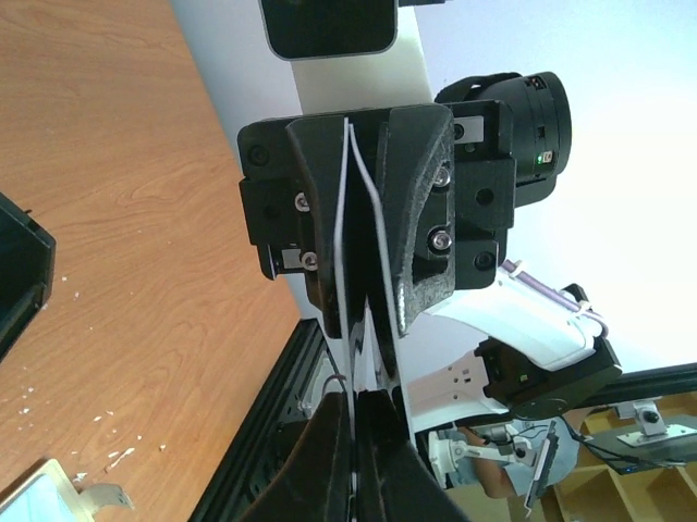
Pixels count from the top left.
From where the picture was taken, the spot at 92,325 is about 0.388 m away.
The camera's distance to the spot at 127,295 comes out to 0.438 m.
Between the spot at 75,57 and the spot at 276,467, the lens is nearest to the spot at 75,57.
The depth at the spot at 558,147 is 0.216 m.
The spot at 284,309 and the spot at 276,467 sit about 0.273 m from each other.
A straight line from the spot at 558,147 to the spot at 92,325 would be 0.399 m long.
